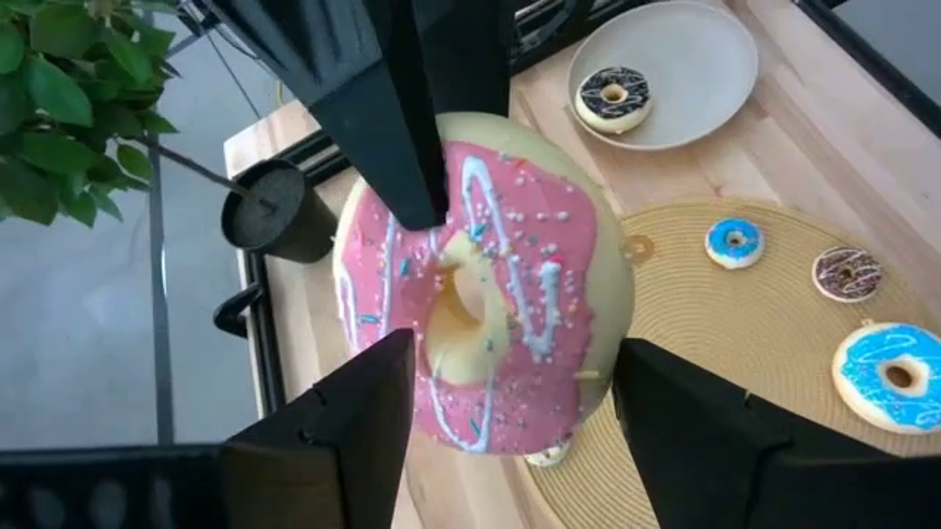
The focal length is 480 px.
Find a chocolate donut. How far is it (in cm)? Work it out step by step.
Position in the image: (847, 269)
Edge pixels: (846, 247), (846, 301)
Apparent size = 301 - 247 = 54 px
True size ≈ 4.8 cm
Distance from the camera = focal length · true size / apparent size = 480 · 4.8 / 54 = 42.7 cm
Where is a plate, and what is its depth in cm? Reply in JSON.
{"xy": [681, 41], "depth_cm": 54.1}
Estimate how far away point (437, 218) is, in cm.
10.3
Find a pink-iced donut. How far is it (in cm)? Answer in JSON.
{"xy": [515, 365], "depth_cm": 10.2}
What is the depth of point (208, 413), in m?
1.68
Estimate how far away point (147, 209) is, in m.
2.22
